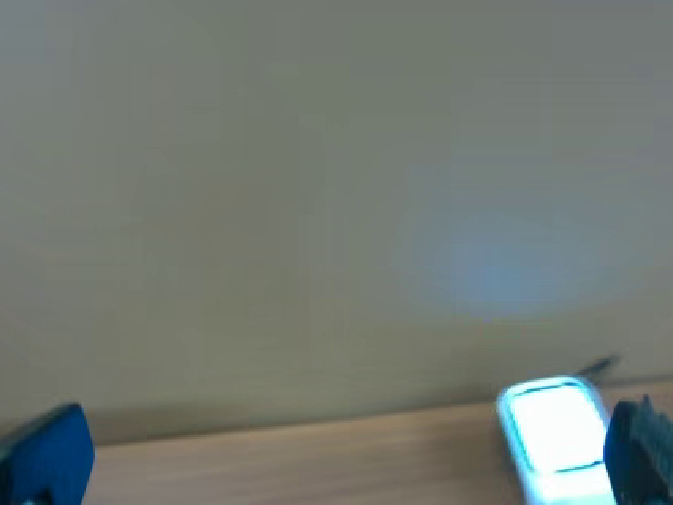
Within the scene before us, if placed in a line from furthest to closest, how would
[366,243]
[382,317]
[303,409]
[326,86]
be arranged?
[303,409]
[382,317]
[366,243]
[326,86]

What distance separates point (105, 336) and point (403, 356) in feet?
1.071

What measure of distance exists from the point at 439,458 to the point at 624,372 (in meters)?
0.263

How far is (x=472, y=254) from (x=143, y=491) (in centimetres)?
45.4

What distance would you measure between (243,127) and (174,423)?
1.257 feet

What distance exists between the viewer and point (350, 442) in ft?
2.007

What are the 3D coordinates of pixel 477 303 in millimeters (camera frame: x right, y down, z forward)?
(154, 55, 558)

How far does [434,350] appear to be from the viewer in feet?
1.939

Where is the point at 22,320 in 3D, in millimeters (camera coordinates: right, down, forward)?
(-321, 70, 531)

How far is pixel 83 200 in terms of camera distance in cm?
46.4

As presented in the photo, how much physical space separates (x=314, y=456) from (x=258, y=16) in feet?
1.544

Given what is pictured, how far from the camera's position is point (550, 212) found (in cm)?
50.2

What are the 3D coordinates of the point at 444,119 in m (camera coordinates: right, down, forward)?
(0.094, -0.116, 0.444)

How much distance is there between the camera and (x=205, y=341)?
56.2 cm

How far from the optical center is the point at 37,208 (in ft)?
1.527

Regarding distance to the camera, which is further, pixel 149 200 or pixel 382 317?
pixel 382 317

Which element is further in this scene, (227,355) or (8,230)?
(227,355)

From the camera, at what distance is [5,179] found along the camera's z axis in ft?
1.476

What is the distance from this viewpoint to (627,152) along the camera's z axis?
18.57 inches

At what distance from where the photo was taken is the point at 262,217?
48.6 cm

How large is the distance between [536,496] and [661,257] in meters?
0.283

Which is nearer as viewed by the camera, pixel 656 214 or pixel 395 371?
pixel 656 214

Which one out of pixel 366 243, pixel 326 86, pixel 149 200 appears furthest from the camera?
pixel 366 243
